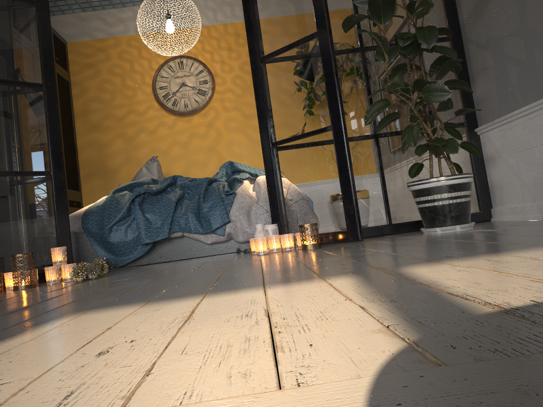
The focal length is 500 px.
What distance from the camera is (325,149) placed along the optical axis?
9.43ft

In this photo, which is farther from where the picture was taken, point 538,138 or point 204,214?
point 204,214

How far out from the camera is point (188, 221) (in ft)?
11.6

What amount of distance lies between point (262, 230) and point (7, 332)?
205 cm

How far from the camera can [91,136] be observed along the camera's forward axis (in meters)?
5.81

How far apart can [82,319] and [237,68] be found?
200 inches

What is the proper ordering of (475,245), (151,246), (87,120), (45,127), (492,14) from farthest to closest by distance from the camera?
(87,120) > (151,246) > (45,127) > (492,14) > (475,245)

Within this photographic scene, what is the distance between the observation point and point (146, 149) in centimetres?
583

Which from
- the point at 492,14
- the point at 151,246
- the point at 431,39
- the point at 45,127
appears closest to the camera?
the point at 431,39

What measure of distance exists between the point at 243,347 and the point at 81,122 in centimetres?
569

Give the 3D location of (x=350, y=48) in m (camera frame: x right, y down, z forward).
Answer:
(0.52, -1.01, 3.24)

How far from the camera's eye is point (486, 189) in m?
3.22

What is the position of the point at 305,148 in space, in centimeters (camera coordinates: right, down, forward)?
(20, -32, 298)

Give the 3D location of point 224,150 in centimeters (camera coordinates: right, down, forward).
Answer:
(-55, -62, 586)

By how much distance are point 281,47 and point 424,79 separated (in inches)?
35.6

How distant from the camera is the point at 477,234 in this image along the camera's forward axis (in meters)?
2.24

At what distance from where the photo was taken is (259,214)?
3521 mm

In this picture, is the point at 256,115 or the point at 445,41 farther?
the point at 256,115

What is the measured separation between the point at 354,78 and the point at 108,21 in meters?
3.87

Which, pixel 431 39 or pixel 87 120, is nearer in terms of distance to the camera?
pixel 431 39

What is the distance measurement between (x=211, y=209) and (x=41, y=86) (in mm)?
1344

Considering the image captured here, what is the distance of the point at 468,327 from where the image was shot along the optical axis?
638 millimetres

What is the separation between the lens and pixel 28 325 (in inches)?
48.1
